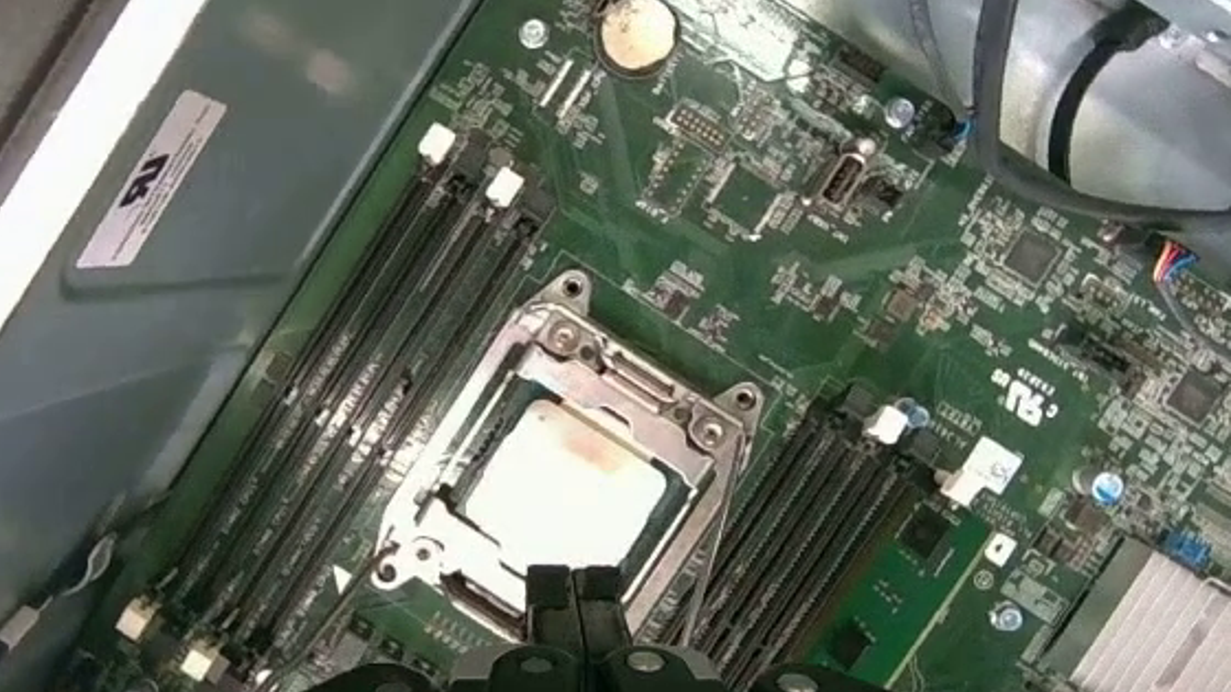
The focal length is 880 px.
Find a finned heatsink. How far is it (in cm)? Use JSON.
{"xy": [1146, 622], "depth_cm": 22.7}
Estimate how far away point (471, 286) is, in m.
0.237
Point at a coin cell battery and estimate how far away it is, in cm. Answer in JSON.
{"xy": [638, 34], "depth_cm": 23.0}
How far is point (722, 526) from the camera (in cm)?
23.6
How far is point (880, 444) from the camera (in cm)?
22.4
